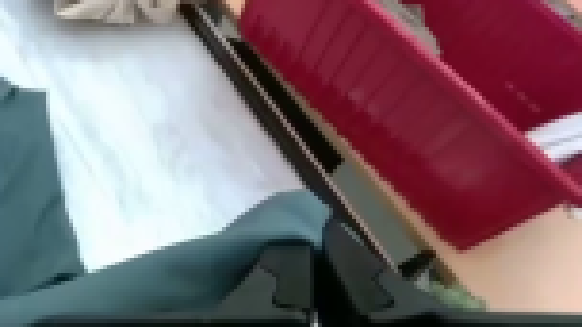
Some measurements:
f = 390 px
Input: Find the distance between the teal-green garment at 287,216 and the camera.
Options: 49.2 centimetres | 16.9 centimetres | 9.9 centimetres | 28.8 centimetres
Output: 9.9 centimetres
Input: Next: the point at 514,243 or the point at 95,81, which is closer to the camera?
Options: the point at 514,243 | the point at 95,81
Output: the point at 95,81
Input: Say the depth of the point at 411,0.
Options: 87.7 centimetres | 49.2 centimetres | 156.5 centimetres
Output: 87.7 centimetres
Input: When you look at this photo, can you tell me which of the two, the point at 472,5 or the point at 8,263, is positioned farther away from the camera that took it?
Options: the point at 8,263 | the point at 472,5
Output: the point at 472,5
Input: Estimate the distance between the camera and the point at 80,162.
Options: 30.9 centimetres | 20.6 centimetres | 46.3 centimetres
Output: 46.3 centimetres
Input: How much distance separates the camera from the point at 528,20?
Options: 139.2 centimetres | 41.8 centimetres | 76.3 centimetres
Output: 76.3 centimetres
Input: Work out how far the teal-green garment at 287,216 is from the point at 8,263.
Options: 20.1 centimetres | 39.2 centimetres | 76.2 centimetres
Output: 39.2 centimetres
